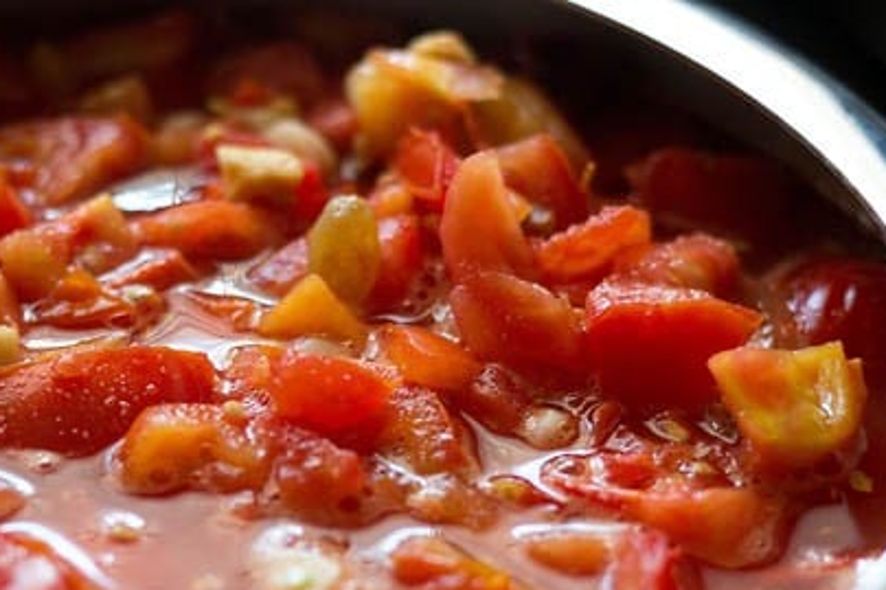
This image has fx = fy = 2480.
(1) How much jaw opening does the yellow tomato piece at column 792, row 400 require?
Solution: 2.3 centimeters
(2) Checking: how far is the chopped tomato at column 80, row 395 from my camera right now?
Solution: 37.7 centimeters
